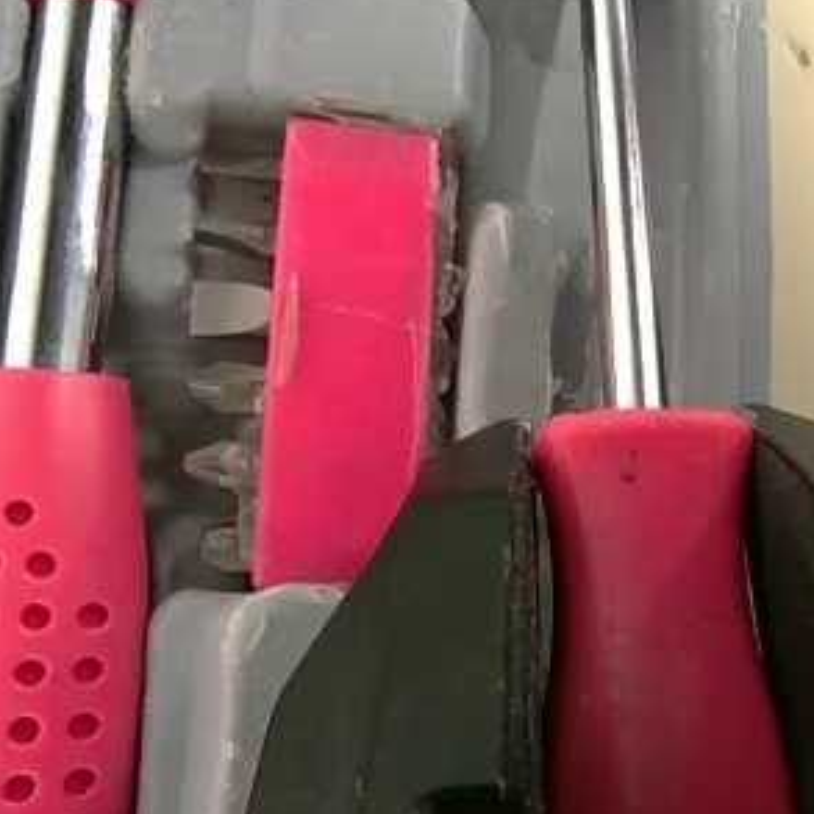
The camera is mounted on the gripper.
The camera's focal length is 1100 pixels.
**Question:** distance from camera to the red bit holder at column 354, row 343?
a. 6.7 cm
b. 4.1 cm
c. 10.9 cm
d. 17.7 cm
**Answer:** c

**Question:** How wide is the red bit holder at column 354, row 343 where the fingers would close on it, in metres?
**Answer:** 0.016 m

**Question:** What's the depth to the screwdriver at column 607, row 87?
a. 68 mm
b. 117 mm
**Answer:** b

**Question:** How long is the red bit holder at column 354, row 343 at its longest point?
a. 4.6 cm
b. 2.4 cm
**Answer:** a

